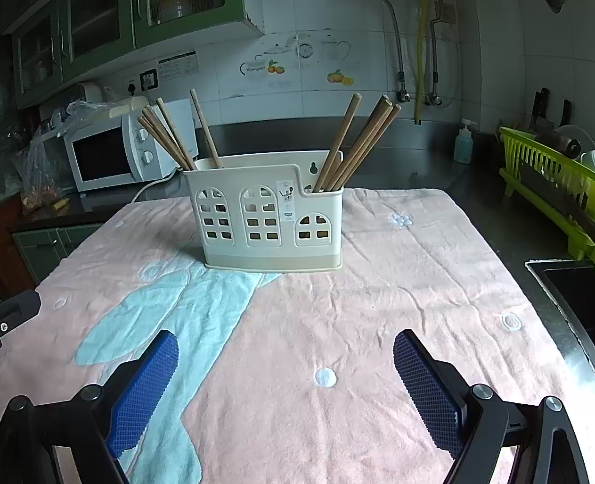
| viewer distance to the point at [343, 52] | 37 inches |
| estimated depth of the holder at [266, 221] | 14 inches |
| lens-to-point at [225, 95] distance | 41 inches |
